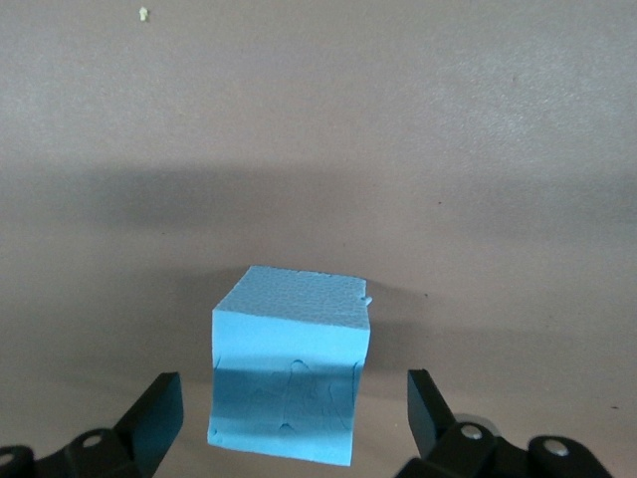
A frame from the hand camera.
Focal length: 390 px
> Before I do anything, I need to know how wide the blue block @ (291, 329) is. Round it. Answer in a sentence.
Width-wise, the blue block @ (291, 329) comes in at 5 cm.
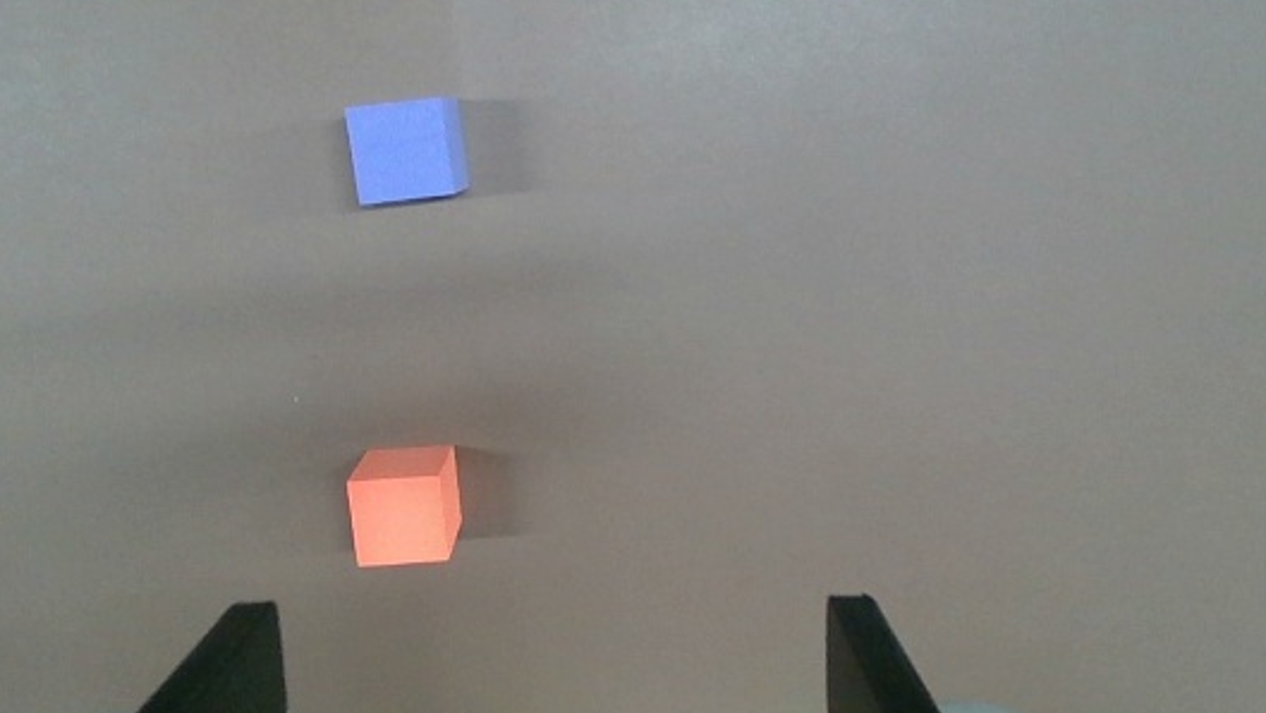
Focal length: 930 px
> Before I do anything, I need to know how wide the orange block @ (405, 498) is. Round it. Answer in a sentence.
Width-wise, the orange block @ (405, 498) comes in at 7 cm.
